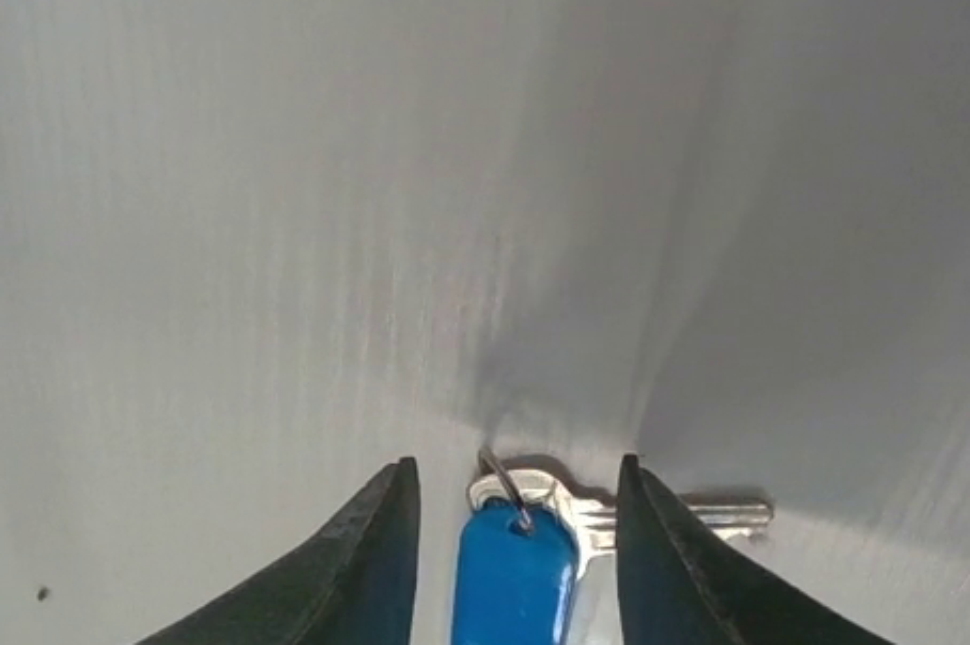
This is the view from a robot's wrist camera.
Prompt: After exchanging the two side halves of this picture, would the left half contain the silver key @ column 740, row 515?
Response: Yes

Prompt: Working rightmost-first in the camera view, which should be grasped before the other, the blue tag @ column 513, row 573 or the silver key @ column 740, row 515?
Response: The silver key

